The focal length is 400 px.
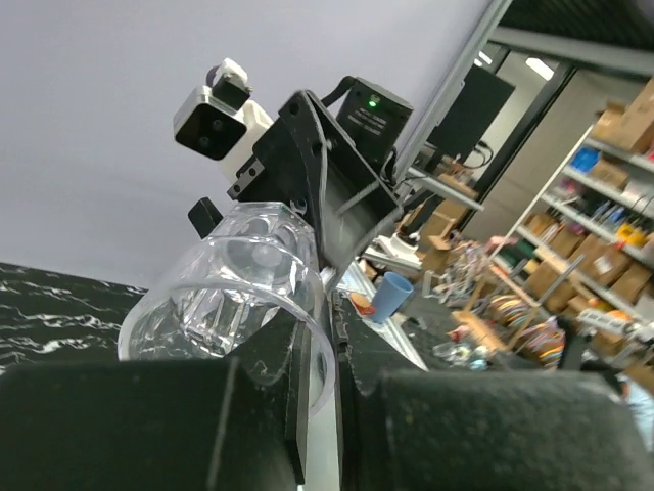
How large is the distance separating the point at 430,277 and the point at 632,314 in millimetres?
1604

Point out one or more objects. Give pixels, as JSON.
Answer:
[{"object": "clear glass", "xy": [230, 292]}]

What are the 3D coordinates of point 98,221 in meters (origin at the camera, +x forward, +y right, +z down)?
(0.735, -0.427, -0.052)

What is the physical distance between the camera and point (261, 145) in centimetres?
28.2

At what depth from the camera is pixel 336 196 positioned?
241 millimetres

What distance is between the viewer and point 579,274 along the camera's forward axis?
3.537m

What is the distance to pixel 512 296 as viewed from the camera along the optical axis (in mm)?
3632

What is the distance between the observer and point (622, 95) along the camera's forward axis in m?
3.814

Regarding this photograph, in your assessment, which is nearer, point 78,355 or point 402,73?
point 78,355

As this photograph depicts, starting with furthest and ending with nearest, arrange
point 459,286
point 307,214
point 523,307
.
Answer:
point 459,286 > point 523,307 > point 307,214

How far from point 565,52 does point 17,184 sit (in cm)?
526.9

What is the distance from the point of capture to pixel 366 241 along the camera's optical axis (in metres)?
0.233

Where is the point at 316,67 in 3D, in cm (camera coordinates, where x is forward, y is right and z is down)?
(70.9, -2.2, -32.6)

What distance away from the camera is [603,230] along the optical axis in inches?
137.84

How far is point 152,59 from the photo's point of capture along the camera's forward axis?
0.625 m

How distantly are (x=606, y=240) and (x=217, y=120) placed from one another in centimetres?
406.1

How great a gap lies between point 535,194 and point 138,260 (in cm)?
429.7
